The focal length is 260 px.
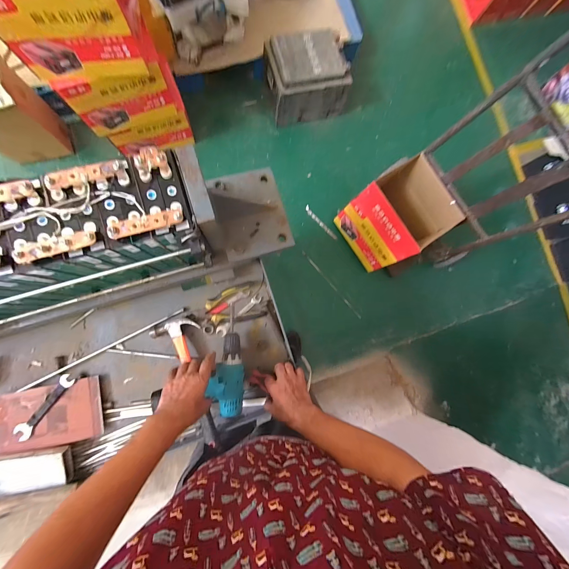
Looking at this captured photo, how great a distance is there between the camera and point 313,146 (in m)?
1.48

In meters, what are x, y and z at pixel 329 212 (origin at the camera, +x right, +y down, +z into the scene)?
(0.254, -0.406, 1.445)

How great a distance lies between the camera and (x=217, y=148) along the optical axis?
1.42 meters

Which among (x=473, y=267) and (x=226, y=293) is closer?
(x=226, y=293)

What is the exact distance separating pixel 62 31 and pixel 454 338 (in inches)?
84.05

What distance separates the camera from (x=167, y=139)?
1268mm

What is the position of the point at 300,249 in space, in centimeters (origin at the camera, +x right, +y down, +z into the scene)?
(8.8, -19.3, 141.3)

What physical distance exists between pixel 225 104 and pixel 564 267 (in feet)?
7.27

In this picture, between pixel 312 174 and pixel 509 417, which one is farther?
pixel 509 417

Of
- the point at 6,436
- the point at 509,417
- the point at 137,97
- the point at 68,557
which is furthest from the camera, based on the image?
the point at 509,417

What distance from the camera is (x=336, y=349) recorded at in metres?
1.41

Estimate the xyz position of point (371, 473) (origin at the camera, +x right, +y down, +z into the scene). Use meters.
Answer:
(0.129, 0.281, 0.382)

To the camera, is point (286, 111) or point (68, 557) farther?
point (286, 111)

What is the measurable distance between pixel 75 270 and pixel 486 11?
2.41m

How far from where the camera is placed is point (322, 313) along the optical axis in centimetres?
142.7

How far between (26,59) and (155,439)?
46.34 inches

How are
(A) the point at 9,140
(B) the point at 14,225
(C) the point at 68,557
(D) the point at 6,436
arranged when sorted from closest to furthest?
(C) the point at 68,557, (B) the point at 14,225, (D) the point at 6,436, (A) the point at 9,140

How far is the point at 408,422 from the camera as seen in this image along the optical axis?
3.864ft

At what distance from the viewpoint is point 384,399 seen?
129.7cm

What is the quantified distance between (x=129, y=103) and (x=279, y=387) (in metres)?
1.21

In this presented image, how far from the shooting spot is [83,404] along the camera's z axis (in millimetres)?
601

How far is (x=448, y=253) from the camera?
4.313 ft

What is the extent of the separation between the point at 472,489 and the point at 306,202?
1339mm
